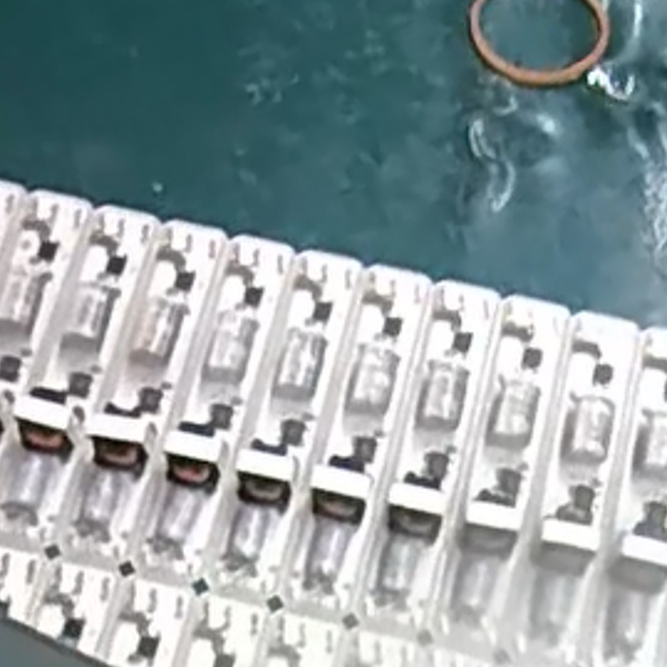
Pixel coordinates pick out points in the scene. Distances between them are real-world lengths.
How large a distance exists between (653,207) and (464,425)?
67 mm

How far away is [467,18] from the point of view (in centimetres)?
32.3

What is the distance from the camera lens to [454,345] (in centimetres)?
29.0

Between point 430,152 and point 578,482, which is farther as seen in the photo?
point 430,152

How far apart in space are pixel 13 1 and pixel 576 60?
130 mm

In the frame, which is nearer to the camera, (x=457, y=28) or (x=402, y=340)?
(x=402, y=340)

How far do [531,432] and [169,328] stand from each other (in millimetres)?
77

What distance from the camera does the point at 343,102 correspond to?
0.315m

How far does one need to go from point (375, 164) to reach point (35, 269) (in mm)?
76

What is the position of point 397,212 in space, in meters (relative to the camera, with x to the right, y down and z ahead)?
(0.014, -0.026, 0.305)

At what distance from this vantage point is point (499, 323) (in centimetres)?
29.3

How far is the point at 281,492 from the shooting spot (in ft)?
0.895

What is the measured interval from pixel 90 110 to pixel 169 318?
56 mm

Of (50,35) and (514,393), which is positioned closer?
(514,393)

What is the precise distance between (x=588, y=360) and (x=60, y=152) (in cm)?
12.3

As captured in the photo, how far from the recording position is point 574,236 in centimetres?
30.2

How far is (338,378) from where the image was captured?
0.288 metres

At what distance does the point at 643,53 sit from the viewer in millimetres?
317

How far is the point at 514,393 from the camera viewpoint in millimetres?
283

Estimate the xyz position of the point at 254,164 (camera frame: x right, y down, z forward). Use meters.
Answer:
(-0.017, -0.037, 0.310)

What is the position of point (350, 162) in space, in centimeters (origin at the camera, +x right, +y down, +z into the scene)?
(0.4, -3.8, 30.9)
